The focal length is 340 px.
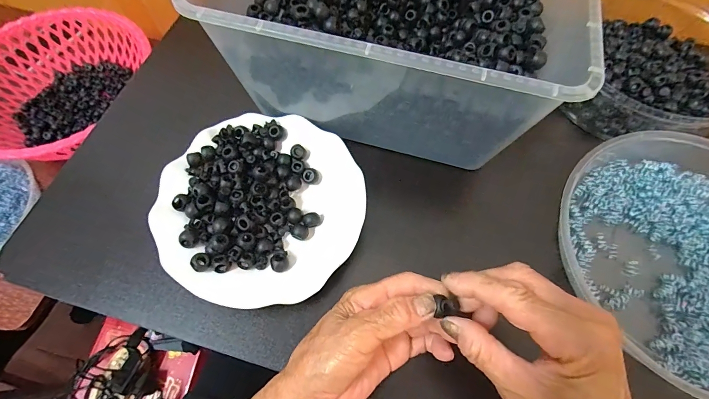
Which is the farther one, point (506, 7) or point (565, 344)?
point (506, 7)

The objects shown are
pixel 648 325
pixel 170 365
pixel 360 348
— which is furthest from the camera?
pixel 170 365

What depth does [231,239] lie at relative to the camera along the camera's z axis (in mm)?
282

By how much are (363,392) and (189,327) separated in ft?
0.51

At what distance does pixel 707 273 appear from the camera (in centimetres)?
29.7

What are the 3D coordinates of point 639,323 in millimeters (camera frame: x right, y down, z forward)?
(238, 103, 281)

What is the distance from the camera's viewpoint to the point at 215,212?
0.968 feet

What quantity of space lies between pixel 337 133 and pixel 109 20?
0.56 m

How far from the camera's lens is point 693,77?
374mm

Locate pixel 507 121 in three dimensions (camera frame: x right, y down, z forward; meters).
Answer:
(0.117, -0.060, 0.258)

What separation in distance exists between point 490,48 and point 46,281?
1.481 ft

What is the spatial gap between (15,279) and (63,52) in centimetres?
54.9

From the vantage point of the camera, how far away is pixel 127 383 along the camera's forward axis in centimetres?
56.9

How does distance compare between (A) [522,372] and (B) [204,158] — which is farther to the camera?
(B) [204,158]

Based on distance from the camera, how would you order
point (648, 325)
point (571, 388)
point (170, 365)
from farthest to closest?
point (170, 365) → point (648, 325) → point (571, 388)

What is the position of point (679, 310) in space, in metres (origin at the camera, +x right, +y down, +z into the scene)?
(0.272, 0.093, 0.282)

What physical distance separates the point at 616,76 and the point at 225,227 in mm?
431

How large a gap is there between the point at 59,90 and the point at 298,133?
1.879 ft

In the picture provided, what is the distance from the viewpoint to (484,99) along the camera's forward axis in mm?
247

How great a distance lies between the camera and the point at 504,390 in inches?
7.43

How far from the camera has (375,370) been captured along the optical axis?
24.2 cm

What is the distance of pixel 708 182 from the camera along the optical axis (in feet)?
1.10

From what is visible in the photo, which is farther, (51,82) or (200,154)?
(51,82)
